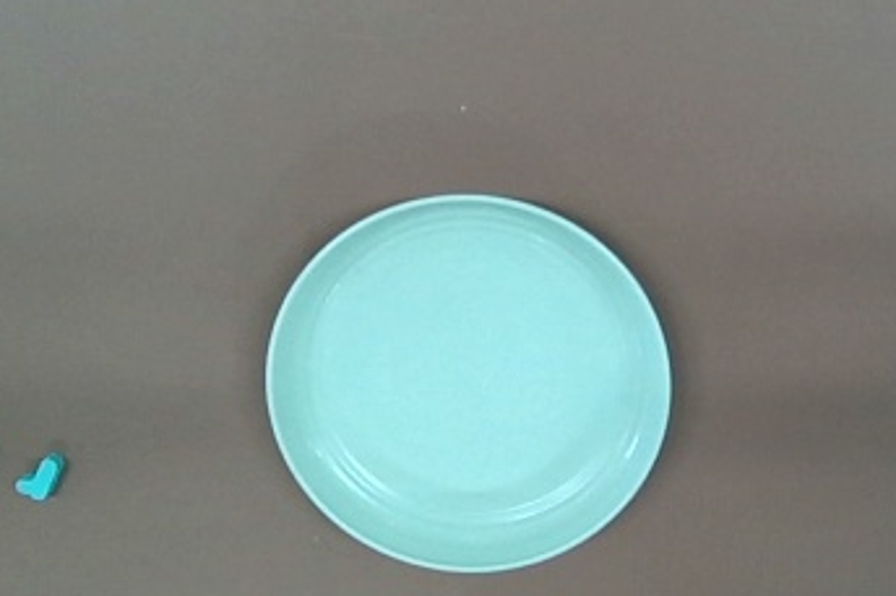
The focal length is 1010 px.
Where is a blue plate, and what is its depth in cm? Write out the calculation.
Location: (470, 363)
Edge pixels: (266, 383), (668, 383)
Apparent size = 668 - 266 = 402 px
Physical size: about 19.7 cm
Distance = focal length * physical size / apparent size = 1010 * 19.7 / 402 = 49.5 cm
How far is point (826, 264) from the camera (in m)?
0.503
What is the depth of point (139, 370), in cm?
51.6
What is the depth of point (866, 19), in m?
0.471
